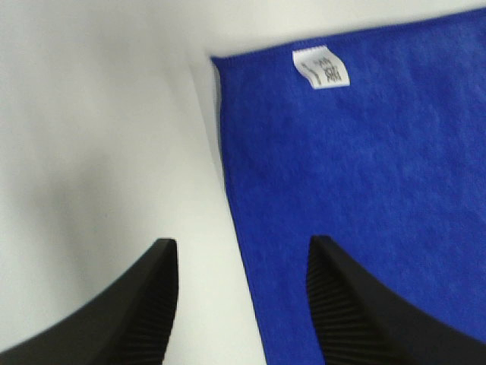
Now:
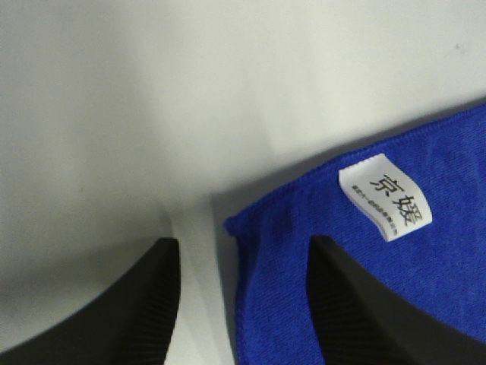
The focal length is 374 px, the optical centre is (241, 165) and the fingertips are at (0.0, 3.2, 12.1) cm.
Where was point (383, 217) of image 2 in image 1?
[314, 76]
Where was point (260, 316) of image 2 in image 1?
[240, 143]
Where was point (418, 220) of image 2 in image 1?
[338, 80]
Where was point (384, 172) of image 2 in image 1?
[324, 56]
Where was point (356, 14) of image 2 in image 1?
out of view
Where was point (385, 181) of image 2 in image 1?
[322, 60]
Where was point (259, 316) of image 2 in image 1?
[240, 142]
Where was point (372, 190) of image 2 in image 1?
[313, 64]
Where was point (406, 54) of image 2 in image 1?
out of view
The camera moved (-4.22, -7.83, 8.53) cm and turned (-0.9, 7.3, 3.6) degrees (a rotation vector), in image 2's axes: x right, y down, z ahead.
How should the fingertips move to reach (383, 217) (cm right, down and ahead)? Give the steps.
In image 1: (314, 76)
Lens distortion: small
Corrected for the turn = (314, 76) rotated by (0.9, -7.3, -3.6) degrees = (260, 68)
Shift in y = 68 - 217 = -149 px
Pixels from centre = 68 - 165 = -97 px
Depth = (focal length * move down - pixels from centre * move ahead) / shift = (374 * (-7.83) - (-97) * 8.53) / (-149) = (-2928.42 - (-827.41)) / (-149) = -2101.01 / (-149) = 14.1 cm
Right of the camera = (x - centre x) * depth / focal length = (383 - 241) * 14.1 / 374 = 5.4 cm
Down from the camera = (y - centre y) * depth / focal length = (217 - 165) * 14.1 / 374 = 2.0 cm
From the fingertips = (right, down, depth) - fingertips = (5.4, 2.0, 14.1) - (0.0, 3.2, 12.1) = (5.4, -1.2, 2.0) cm
Between the fingers? no
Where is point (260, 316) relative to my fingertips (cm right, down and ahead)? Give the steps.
In image 1: (240, 143)
Lens distortion: small
Corrected for the turn = (240, 143) rotated by (0.9, -7.3, -3.6) degrees = (190, 138)
Shift in y = 138 - 316 = -178 px
Pixels from centre = 138 - 165 = -27 px
Depth = (focal length * move down - pixels from centre * move ahead) / shift = (374 * (-7.83) - (-27) * 8.53) / (-178) = (-2928.42 - (-230.31)) / (-178) = -2698.11 / (-178) = 15.2 cm
Right of the camera = (x - centre x) * depth / focal length = (260 - 241) * 15.2 / 374 = 0.8 cm
Down from the camera = (y - centre y) * depth / focal length = (316 - 165) * 15.2 / 374 = 6.1 cm
From the fingertips = (right, down, depth) - fingertips = (0.8, 6.1, 15.2) - (0.0, 3.2, 12.1) = (0.8, 2.9, 3.1) cm
Between the fingers? no
